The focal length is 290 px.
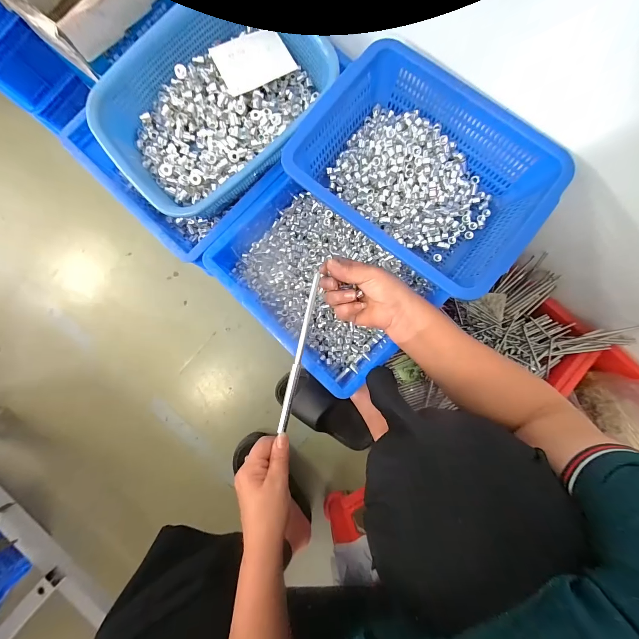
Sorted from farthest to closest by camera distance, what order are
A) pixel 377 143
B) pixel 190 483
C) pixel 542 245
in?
pixel 190 483, pixel 542 245, pixel 377 143

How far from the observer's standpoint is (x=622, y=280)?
1.478 feet

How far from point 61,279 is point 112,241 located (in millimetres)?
170

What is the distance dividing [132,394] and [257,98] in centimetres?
72.1

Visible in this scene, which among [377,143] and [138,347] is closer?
[377,143]

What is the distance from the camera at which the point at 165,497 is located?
0.724 meters

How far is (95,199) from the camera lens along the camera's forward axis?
2.447 ft

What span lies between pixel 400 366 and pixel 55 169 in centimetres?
97.5

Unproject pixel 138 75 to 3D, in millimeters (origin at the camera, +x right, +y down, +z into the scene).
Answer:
(-279, -377, 448)

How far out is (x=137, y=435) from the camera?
0.740 metres

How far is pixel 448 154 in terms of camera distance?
0.418 m

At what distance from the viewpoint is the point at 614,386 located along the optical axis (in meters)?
0.613

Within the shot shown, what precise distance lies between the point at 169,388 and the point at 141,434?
13.7 centimetres

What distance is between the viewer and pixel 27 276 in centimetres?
77.4

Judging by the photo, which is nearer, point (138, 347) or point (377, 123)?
point (377, 123)

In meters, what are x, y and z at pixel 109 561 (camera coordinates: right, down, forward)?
(-0.522, 0.601, 0.720)

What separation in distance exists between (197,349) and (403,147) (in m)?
0.635

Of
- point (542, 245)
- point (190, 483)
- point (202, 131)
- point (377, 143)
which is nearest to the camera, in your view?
point (377, 143)

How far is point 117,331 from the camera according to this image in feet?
2.511

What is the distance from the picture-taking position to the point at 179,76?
466 millimetres

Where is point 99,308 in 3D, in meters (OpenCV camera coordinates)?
(-0.589, -0.029, 0.776)

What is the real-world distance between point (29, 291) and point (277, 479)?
88.6cm

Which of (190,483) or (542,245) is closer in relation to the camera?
(542,245)
